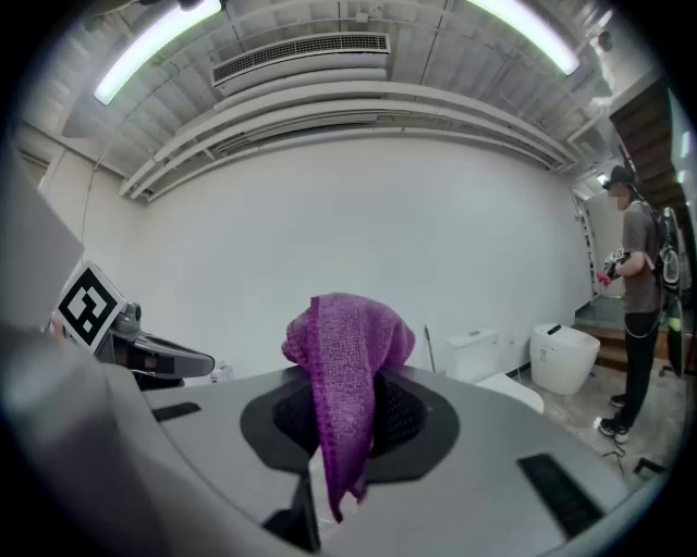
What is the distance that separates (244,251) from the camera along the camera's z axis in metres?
1.220

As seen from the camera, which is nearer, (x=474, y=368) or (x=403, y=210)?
(x=474, y=368)

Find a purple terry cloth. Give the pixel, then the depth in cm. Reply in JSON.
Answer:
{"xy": [349, 349], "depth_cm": 8.0}

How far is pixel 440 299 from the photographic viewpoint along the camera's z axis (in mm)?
1230

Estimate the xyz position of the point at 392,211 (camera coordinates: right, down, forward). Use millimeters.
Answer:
(325, -533, 1251)

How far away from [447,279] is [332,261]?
0.930m

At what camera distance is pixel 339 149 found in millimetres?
1264

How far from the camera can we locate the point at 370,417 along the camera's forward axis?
7.1cm

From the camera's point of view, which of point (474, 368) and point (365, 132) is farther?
point (365, 132)

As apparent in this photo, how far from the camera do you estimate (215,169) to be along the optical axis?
49.07 inches

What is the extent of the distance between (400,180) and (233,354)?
6.856 feet

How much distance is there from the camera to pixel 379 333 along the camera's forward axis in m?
0.094

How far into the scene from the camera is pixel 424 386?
6.4 cm

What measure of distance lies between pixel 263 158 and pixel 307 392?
1.877 meters

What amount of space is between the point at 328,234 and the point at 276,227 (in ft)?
1.434

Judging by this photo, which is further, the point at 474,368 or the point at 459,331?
the point at 459,331

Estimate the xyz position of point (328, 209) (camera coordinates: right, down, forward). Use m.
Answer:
(-0.189, -0.544, 1.244)

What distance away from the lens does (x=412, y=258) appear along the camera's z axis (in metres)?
1.240
